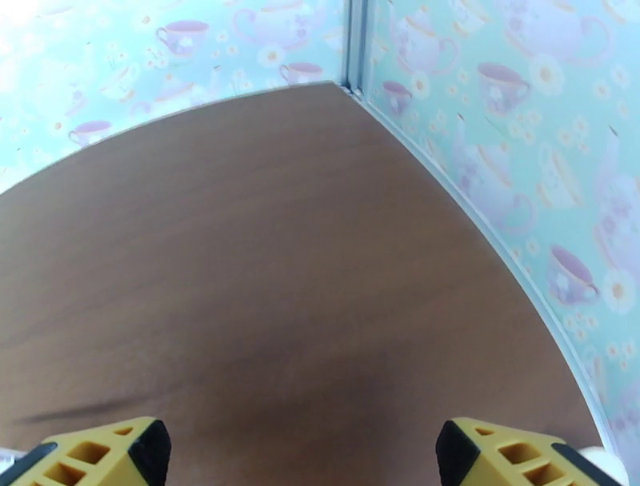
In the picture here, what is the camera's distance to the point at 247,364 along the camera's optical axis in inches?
7.43

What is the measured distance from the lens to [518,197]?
27.5 cm

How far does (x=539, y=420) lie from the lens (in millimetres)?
160

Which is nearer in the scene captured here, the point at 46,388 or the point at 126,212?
the point at 46,388

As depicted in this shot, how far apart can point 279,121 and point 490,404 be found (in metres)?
0.34

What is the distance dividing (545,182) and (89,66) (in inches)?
20.75

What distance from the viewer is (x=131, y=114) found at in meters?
0.37

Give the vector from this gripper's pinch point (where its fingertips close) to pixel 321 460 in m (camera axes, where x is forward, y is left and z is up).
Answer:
(0.066, -0.002, -0.054)

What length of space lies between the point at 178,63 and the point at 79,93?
0.14 m

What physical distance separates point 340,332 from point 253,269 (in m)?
0.07

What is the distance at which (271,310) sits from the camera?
210 mm

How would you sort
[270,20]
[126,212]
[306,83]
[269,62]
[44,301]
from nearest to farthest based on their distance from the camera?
[44,301] → [126,212] → [270,20] → [269,62] → [306,83]

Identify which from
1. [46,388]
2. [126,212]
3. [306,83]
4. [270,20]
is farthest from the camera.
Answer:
[306,83]

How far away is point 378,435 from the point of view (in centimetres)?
16.4

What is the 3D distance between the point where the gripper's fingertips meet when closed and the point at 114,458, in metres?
0.06

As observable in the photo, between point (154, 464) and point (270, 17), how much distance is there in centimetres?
47.7

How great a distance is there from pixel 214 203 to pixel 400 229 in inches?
5.95

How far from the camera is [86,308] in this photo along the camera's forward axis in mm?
205

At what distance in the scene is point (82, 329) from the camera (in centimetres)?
19.5

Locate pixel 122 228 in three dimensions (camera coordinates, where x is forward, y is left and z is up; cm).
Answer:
(25.2, 16.3, 3.2)

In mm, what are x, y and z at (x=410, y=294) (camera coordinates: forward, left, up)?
(218, -65, -19)

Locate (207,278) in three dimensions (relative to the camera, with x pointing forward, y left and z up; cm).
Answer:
(22.3, 7.2, -0.8)

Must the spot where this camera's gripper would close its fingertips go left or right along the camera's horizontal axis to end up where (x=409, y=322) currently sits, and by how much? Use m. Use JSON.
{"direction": "right", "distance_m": 0.059}

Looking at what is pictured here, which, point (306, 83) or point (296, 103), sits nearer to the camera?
point (296, 103)

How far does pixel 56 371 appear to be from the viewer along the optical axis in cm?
17.3

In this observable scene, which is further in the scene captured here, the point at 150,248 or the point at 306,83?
the point at 306,83

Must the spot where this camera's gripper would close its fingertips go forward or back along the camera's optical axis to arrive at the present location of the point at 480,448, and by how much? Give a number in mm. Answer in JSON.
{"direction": "back", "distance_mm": 23}
